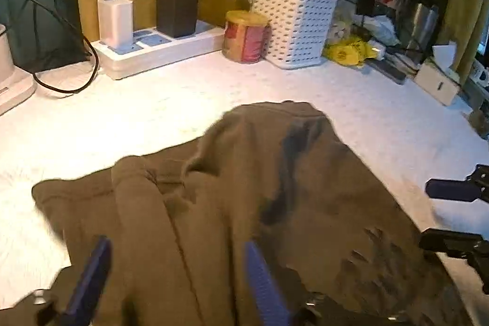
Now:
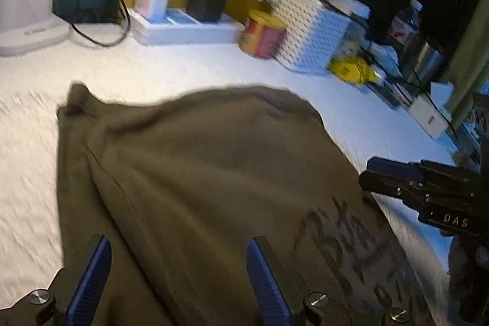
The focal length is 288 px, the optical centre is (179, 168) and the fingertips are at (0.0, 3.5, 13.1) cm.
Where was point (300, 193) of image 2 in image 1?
[330, 226]
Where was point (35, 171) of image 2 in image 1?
[19, 268]
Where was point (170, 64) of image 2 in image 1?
[149, 97]
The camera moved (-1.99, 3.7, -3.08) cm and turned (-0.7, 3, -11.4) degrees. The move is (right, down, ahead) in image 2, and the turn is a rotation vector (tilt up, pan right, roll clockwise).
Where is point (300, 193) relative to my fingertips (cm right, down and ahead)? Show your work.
Match in image 1: (330, 226)
Lens distortion: too large to triangulate
Estimated depth ≈ 20.8 cm
Right of the camera ≈ 9.3 cm
Down from the camera ≈ 2.0 cm
Offset = (right, down, depth) − fingertips = (9.3, 2.0, 20.8) − (0.0, 3.5, 13.1) = (9.3, -1.5, 7.7) cm
Between the fingers? no
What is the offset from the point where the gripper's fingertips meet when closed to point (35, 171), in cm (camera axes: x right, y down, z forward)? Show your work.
Match in image 1: (19, 268)
Lens distortion: too large to triangulate
Estimated depth ≈ 17.6 cm
Right of the camera ≈ -9.7 cm
Down from the camera ≈ 0.2 cm
Offset = (right, down, depth) − fingertips = (-9.7, 0.2, 17.6) − (0.0, 3.5, 13.1) = (-9.7, -3.3, 4.5) cm
Between the fingers? no
